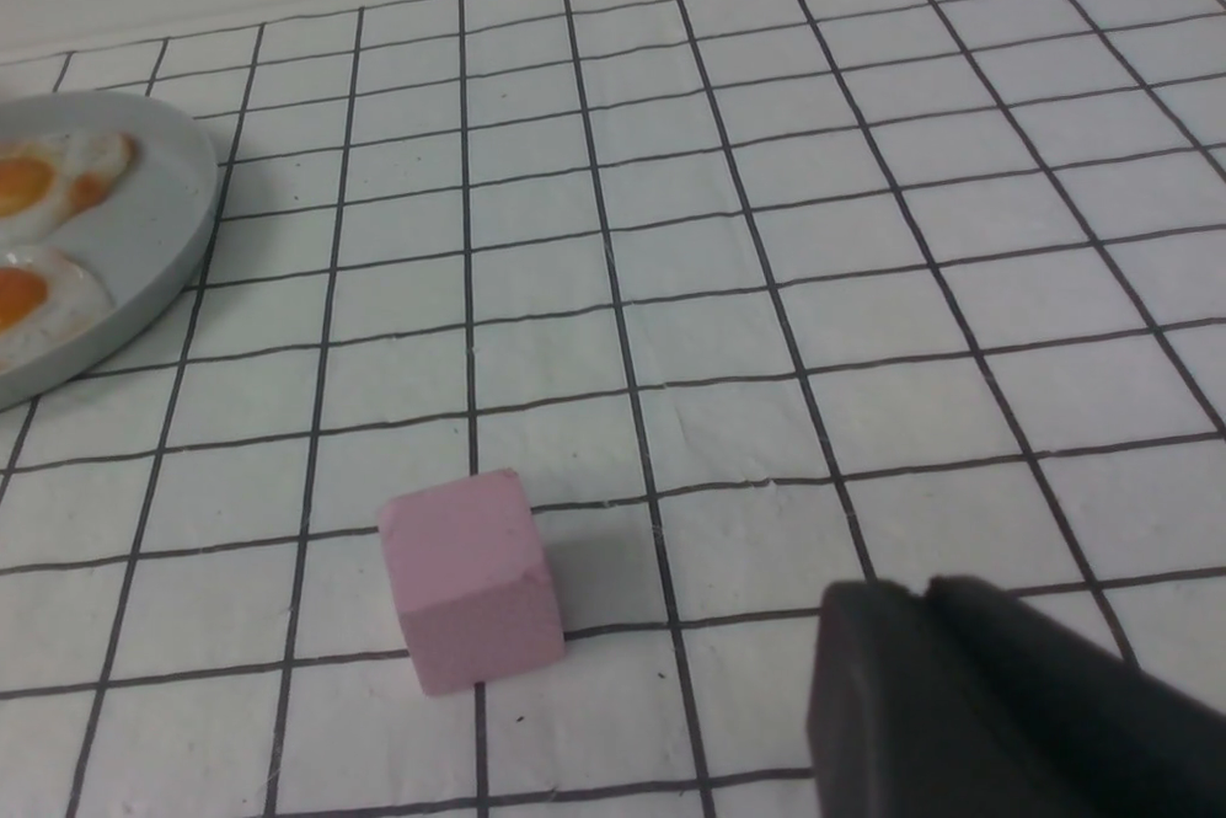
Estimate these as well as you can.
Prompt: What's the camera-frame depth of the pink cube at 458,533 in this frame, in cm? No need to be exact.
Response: About 25 centimeters from the camera.

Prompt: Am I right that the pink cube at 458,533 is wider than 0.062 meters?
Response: No

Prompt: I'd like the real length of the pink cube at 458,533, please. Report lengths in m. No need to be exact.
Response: Somewhere around 0.05 meters.

